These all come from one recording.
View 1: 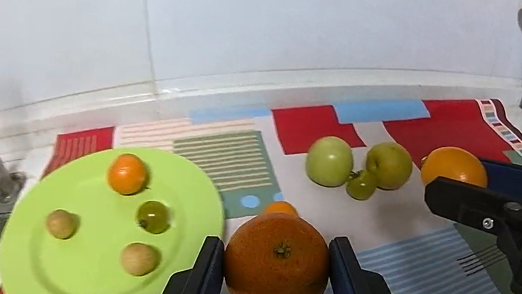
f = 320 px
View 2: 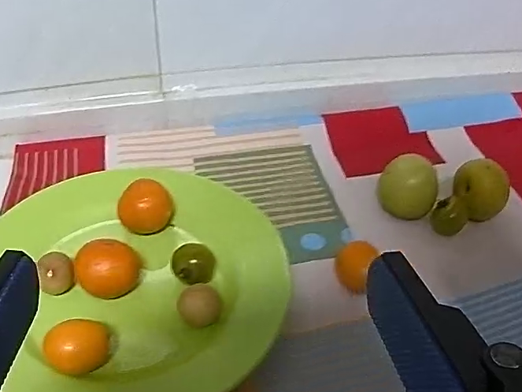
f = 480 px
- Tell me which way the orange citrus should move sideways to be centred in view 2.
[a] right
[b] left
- a
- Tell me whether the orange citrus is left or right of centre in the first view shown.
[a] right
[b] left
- a
